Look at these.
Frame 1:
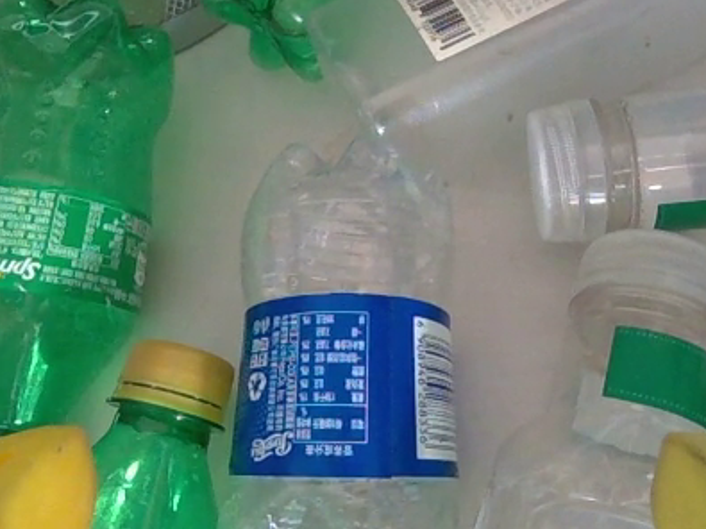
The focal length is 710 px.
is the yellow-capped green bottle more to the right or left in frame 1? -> left
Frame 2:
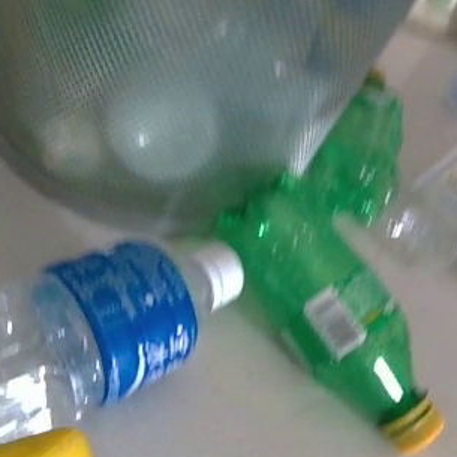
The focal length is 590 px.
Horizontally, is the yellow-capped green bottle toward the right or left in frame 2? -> right
